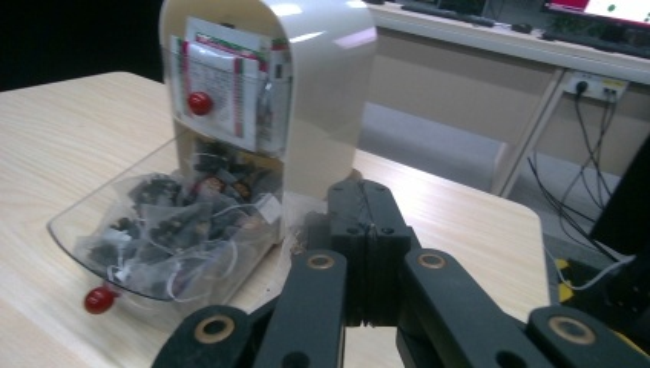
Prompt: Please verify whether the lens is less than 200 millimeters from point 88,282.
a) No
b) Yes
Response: a

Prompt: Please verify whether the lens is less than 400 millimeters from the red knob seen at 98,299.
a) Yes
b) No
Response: a

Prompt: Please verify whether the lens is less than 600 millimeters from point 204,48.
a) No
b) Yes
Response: b

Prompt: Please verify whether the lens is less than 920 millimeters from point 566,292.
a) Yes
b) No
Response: b

